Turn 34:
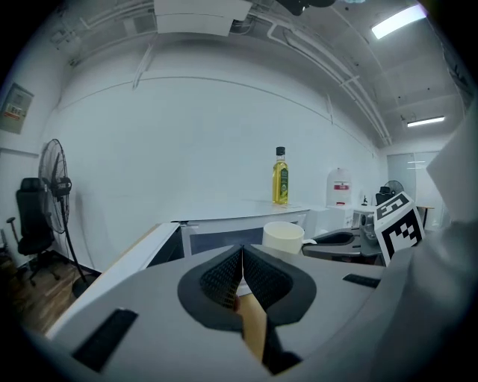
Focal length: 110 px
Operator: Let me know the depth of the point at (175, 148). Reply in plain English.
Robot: About 0.779 meters.
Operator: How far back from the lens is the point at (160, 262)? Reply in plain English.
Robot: It's 0.087 meters away.
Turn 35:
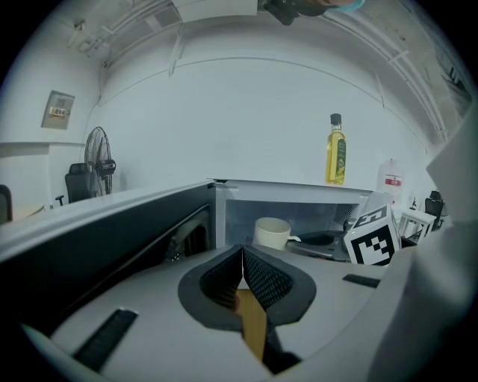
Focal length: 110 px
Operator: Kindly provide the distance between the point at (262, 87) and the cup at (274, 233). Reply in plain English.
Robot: About 0.542 meters.
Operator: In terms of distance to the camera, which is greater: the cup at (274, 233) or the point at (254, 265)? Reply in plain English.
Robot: The cup at (274, 233) is further.
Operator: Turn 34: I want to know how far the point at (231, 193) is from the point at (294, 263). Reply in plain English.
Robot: roughly 0.863 meters
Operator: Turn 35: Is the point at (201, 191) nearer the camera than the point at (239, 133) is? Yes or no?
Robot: Yes.
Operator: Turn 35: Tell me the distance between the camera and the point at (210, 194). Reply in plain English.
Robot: Close to 0.132 meters.
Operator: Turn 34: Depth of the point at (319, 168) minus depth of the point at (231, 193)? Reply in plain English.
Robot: It's 0.313 meters deeper.
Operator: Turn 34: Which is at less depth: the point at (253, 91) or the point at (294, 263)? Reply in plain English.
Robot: the point at (294, 263)
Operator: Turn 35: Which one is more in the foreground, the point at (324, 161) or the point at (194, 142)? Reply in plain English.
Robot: The point at (324, 161) is closer to the camera.
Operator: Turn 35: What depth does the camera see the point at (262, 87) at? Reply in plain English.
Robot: 0.368 meters or so.
